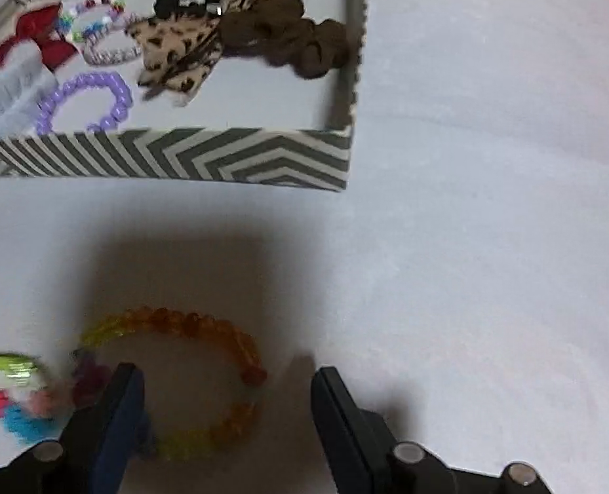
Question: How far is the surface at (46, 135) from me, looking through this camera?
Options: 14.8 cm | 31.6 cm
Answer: 14.8 cm

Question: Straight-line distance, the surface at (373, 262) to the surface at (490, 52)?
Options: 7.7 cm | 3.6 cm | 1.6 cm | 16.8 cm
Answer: 16.8 cm

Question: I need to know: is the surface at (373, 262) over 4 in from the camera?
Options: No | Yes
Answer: Yes

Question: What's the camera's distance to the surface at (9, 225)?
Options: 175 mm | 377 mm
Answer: 175 mm

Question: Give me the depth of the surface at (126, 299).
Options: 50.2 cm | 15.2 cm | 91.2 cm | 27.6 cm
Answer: 15.2 cm

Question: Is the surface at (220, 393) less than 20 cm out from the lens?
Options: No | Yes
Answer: Yes

